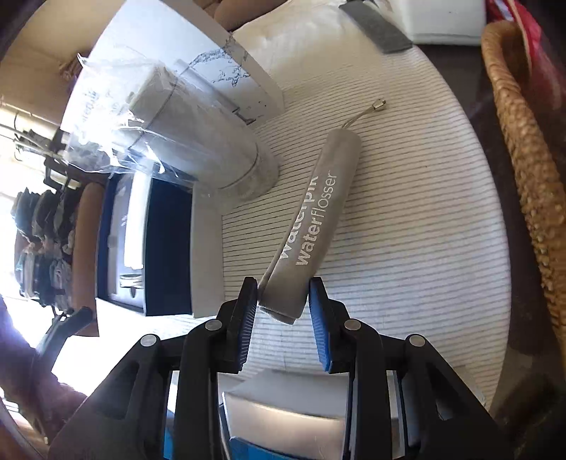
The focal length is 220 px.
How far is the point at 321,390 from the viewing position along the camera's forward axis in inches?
4.49

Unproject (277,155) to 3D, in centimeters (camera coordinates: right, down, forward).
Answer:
(-0.3, -5.9, 17.1)

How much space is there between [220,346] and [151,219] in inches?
3.84

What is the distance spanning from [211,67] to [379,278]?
7.49 inches

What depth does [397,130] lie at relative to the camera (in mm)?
124

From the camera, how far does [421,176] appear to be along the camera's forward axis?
0.11 metres

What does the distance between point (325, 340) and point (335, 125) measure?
5.68 inches

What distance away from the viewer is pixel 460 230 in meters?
0.09

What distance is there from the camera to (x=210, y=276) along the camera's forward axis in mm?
156

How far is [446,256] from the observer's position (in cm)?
9.7

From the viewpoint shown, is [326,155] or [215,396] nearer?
[215,396]

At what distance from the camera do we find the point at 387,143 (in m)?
0.13

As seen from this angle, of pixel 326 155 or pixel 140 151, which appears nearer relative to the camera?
pixel 140 151

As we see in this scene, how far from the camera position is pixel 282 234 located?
154mm

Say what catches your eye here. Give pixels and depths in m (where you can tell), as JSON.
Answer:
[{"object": "basket", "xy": [524, 170]}, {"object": "clear tank", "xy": [198, 141]}, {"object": "striped mat", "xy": [406, 219], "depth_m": 0.113}, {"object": "grey pouch", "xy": [311, 226], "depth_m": 0.113}, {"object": "open blue box", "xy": [149, 243]}]

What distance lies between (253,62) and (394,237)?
17.5cm

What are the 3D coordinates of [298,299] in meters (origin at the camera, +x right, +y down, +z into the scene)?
(0.009, 0.037, 0.109)

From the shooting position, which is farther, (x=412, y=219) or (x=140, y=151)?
(x=412, y=219)
